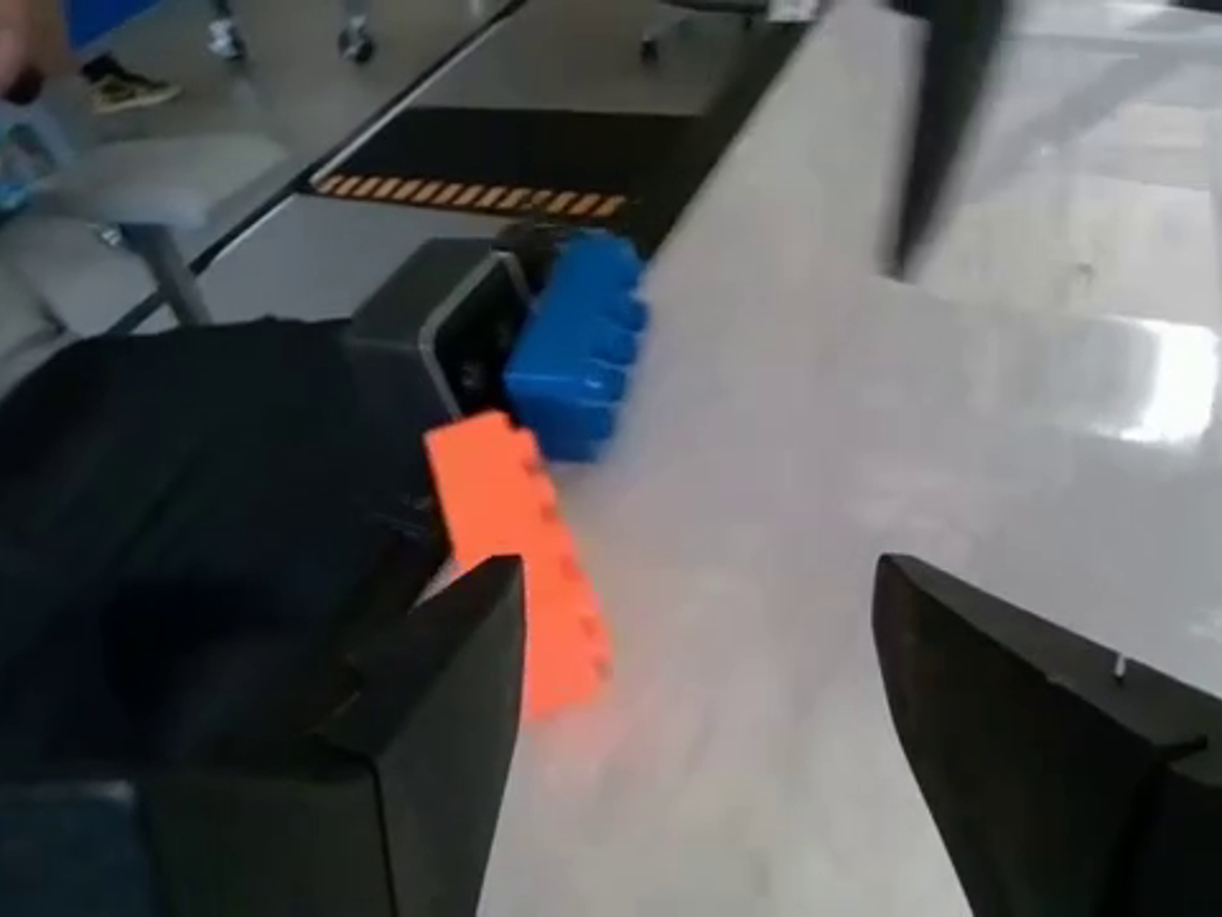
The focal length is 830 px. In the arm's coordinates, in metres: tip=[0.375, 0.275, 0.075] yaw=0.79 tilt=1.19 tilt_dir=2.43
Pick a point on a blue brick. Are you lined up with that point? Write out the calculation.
Blue brick: at (576, 352)
Where the gripper would land if it went straight down: (725, 836)
Error right in the image: about -0.026 m
Error up in the image: about 0.113 m
Image right, in the arm's axes = (cos(yaw), sin(yaw)) = (cos(0.79), sin(0.79)) = (0.704, 0.710)
Image up, in the arm's axes = (-sin(yaw), cos(yaw)) = (-0.710, 0.704)
Move = error right * image right + error up * image up = -0.026 * (0.704, 0.710) + 0.113 * (-0.710, 0.704) = (-0.099, 0.061) m
Goal = tip + move = (0.375, 0.275) + (-0.099, 0.061) = (0.276, 0.336) m
Length of the move = sqrt((-0.099)^2 + 0.061^2) = 0.116 m
Lined up (within 0.02 m)? 0.116 >= 0.02, so no
